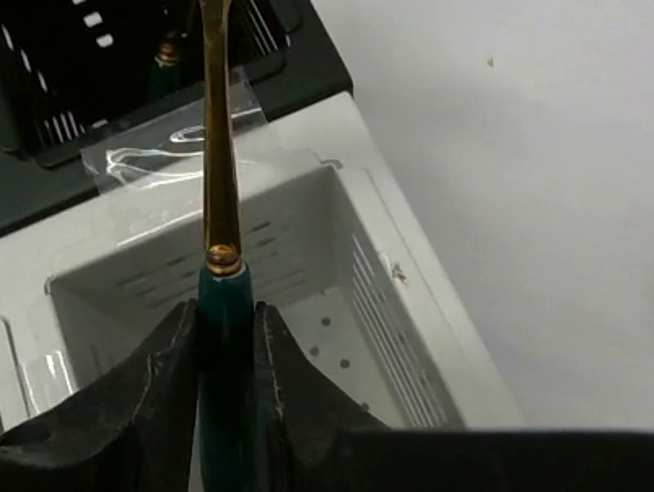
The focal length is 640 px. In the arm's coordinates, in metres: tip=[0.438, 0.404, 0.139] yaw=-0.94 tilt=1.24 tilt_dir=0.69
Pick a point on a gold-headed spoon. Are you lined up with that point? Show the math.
Gold-headed spoon: pixel (220, 98)
Spot straight below the gripper: (226, 320)
Offset right in the image ≈ 0.006 m
Offset up in the image ≈ 0.037 m
Image right, in the arm's axes = (cos(yaw), sin(yaw)) = (cos(-0.94), sin(-0.94)) = (0.590, -0.808)
Image up, in the arm's axes = (-sin(yaw), cos(yaw)) = (0.808, 0.590)
Move = offset right · image right + offset up · image up = 0.006 · (0.590, -0.808) + 0.037 · (0.808, 0.590) = (0.033, 0.017) m
Goal = tip + move = (0.438, 0.404) + (0.033, 0.017) = (0.471, 0.421) m
Distance to move = √(0.033² + 0.017²) = 0.037 m
Lined up (within 0.02 m)? 0.037 ≥ 0.02, so no
